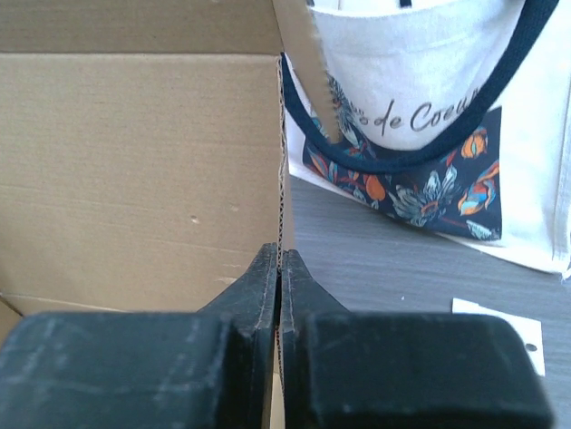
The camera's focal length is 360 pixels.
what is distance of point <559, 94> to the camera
about 25.9 centimeters

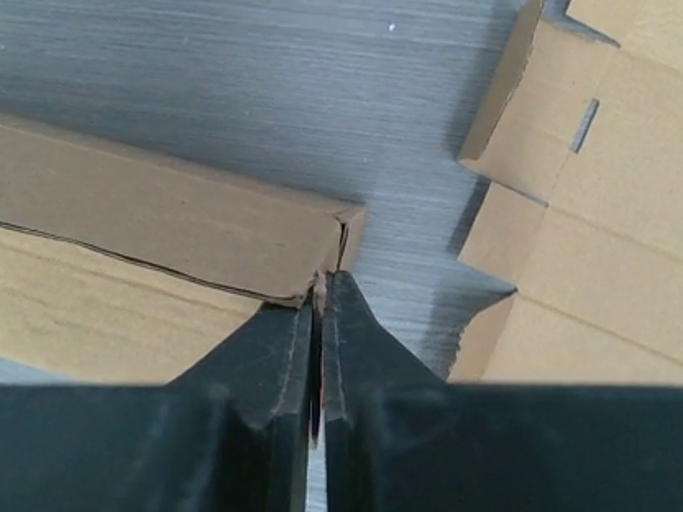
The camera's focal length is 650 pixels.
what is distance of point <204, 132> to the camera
about 34.8 centimeters

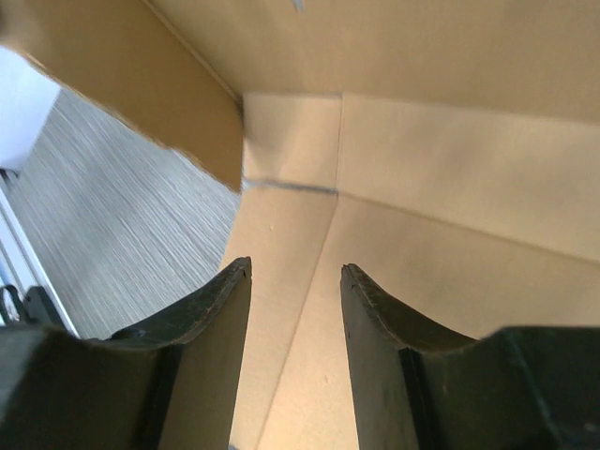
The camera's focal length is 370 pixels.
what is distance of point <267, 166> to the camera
about 24.2 centimeters

